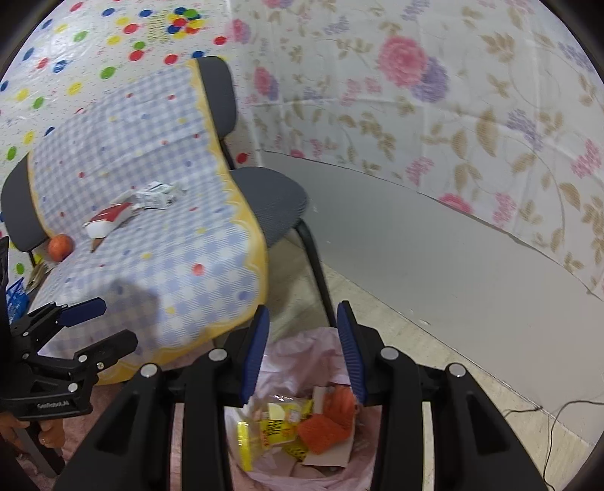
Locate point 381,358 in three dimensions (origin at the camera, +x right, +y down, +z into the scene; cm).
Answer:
(2.9, 3.7, 7.4)

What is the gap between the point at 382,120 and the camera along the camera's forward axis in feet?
1.317

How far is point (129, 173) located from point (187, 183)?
0.545 feet

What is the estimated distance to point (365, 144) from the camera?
0.472 m

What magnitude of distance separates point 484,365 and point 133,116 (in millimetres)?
1140

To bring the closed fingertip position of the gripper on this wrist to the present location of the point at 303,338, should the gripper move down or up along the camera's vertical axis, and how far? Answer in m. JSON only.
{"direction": "down", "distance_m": 0.101}

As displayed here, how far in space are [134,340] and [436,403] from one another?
0.596 feet

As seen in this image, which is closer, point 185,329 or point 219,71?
point 185,329

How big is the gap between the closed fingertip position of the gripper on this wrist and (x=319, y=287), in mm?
274

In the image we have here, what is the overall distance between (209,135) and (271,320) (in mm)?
579

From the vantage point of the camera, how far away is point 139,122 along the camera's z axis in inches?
15.74

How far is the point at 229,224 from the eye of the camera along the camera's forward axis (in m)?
0.300

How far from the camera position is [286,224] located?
0.309m

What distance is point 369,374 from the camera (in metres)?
0.070

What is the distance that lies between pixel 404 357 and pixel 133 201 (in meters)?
0.635

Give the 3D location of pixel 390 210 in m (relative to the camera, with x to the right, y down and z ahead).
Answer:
(0.212, -0.104, 0.517)

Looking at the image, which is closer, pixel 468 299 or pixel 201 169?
pixel 468 299

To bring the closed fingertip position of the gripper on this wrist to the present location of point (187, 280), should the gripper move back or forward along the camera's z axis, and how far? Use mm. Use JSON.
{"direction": "forward", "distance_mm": 126}

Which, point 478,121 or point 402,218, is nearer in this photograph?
point 478,121

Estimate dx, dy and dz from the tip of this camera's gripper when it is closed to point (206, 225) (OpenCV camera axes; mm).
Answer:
(-137, -79, 183)

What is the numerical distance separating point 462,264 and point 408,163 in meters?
0.244

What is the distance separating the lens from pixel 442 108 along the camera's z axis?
0.946ft

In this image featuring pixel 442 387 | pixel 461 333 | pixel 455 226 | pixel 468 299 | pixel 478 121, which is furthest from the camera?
pixel 461 333

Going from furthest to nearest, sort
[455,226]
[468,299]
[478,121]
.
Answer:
1. [468,299]
2. [455,226]
3. [478,121]

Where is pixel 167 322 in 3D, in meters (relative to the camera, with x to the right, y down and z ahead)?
(-0.166, 0.083, 0.245)

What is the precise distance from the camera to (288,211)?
1.048ft

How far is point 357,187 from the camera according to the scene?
1.858 ft
